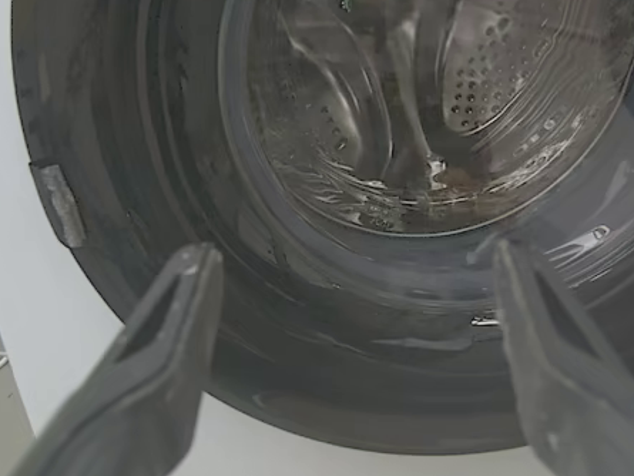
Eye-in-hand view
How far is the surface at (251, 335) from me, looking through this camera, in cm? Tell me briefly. I'd say 44.0 cm.
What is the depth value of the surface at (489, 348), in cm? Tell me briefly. I'd say 46.6 cm.
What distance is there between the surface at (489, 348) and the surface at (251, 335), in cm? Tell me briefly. The distance is about 15.9 cm.
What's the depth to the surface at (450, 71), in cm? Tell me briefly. The camera is 45.0 cm from the surface at (450, 71).
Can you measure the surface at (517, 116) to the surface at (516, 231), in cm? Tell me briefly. They're about 8.2 cm apart.
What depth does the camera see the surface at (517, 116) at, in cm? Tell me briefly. Maybe 46.7 cm.
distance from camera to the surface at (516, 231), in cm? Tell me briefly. The depth is 48.8 cm.
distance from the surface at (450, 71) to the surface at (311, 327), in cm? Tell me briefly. About 18.9 cm apart.
